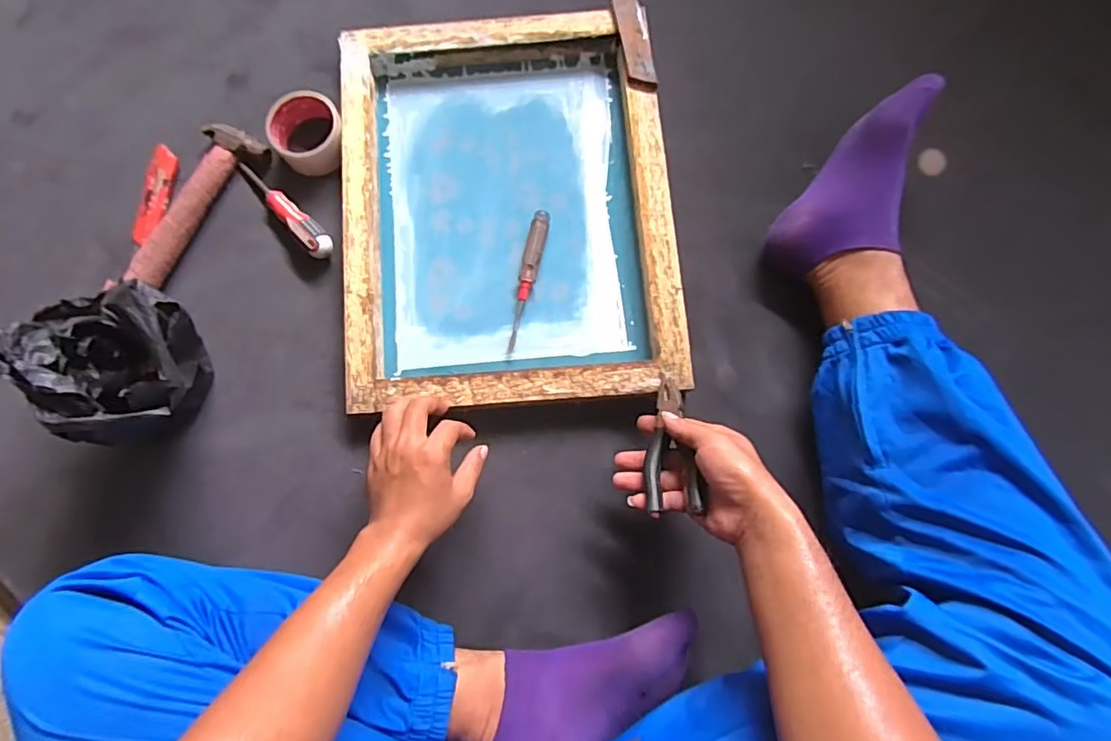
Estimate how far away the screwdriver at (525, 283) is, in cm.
67.4
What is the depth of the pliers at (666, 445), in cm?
55.7
